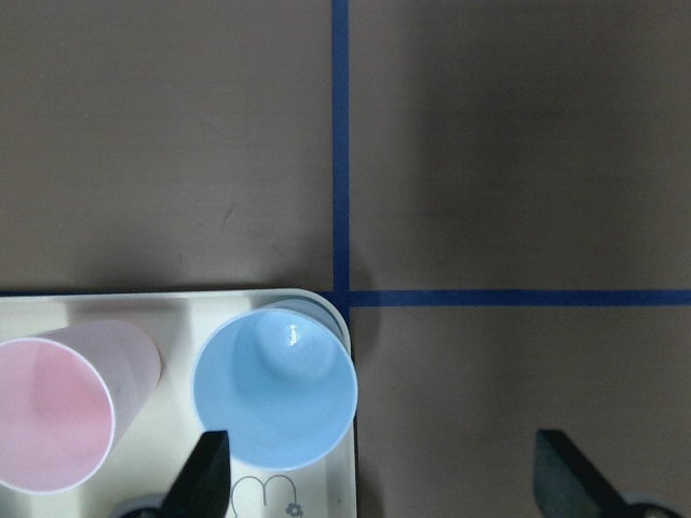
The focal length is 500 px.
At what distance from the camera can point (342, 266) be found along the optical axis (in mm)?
309

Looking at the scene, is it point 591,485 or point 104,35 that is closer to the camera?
point 591,485

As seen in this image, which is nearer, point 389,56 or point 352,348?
point 389,56

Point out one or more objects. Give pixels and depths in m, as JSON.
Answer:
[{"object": "cream tray", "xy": [109, 307], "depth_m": 0.311}, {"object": "round blue cup", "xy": [275, 389], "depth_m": 0.304}]

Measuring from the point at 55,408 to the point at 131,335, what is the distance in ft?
0.194

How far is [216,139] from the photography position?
302 mm

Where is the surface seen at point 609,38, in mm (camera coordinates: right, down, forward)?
(152, -130, 291)

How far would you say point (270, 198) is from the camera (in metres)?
0.305

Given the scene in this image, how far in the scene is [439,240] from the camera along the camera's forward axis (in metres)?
0.306

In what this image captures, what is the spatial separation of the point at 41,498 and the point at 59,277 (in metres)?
0.147

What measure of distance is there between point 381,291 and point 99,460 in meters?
0.174

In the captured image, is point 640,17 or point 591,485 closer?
point 591,485

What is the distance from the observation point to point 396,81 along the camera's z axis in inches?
11.65

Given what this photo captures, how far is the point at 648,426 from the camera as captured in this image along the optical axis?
31.5cm

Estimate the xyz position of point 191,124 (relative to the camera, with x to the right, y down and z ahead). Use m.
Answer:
(-0.094, -0.082, 0.301)

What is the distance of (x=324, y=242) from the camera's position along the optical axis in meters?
0.307

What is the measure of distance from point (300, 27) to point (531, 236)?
0.186 metres

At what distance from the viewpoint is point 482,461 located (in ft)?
1.051
